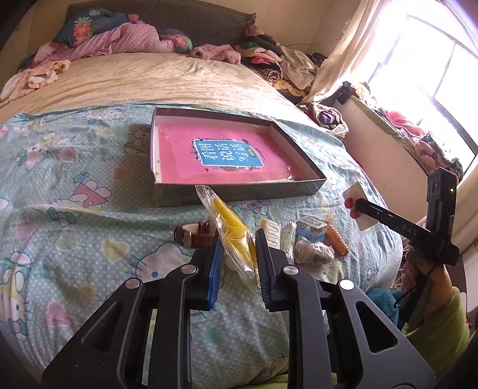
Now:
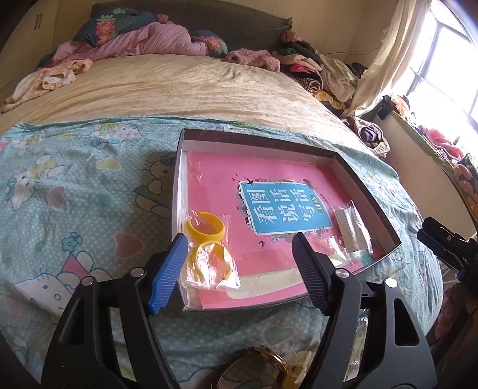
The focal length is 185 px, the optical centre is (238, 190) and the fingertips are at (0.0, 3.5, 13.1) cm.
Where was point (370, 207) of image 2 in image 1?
[300, 157]
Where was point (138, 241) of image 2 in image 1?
[127, 170]
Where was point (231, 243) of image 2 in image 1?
[185, 168]
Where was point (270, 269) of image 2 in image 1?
[211, 182]
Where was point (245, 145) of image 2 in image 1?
[199, 118]
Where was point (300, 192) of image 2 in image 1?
[238, 145]
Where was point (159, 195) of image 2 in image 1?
[141, 147]
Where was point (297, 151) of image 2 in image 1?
[240, 121]
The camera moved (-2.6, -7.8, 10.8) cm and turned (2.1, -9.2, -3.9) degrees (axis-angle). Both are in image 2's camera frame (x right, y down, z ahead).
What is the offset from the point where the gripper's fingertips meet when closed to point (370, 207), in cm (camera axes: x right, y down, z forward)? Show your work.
In image 1: (300, 157)
Lens distortion: too large to triangulate
Depth by eye ≈ 25.6 cm
Right of the camera ≈ 22.6 cm
Down from the camera ≈ 2.8 cm
Offset = (right, down, depth) - fingertips = (22.6, 2.8, 25.6) - (0.0, 3.5, 13.1) = (22.6, -0.7, 12.5) cm
Between the fingers? no
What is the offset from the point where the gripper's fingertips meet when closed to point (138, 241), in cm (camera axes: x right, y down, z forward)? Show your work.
In image 1: (127, 170)
Lens distortion: too large to triangulate
Depth by eye ≈ 15.1 cm
Right of the camera ≈ -9.4 cm
Down from the camera ≈ 4.7 cm
Offset = (right, down, depth) - fingertips = (-9.4, 4.7, 15.1) - (0.0, 3.5, 13.1) = (-9.4, 1.2, 2.0) cm
Between the fingers? no
